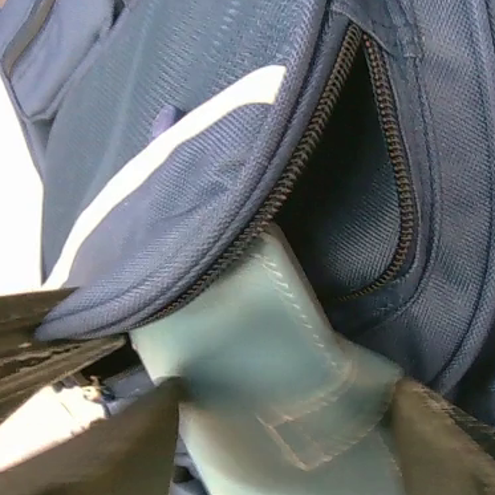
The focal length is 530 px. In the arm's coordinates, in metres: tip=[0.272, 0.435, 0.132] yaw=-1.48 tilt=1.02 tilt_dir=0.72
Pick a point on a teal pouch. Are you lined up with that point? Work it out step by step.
Teal pouch: at (282, 438)
Spot straight below the gripper: (286, 388)
Error right in the picture ≈ 0.008 m
Error up in the picture ≈ -0.011 m
Picture right, in the arm's axes = (cos(yaw), sin(yaw)) = (cos(-1.48), sin(-1.48)) = (0.091, -0.996)
Picture up, in the arm's axes = (-sin(yaw), cos(yaw)) = (0.996, 0.091)
Move = error right × picture right + error up × picture up = 0.008 × (0.091, -0.996) + (-0.011) × (0.996, 0.091) = (-0.010, -0.009) m
New position = tip + move = (0.272, 0.435) + (-0.010, -0.009) = (0.262, 0.426) m
Distance to move = √((-0.010)² + (-0.009)²) = 0.013 m
Lined up (within 0.02 m)? 0.013 < 0.02, so yes
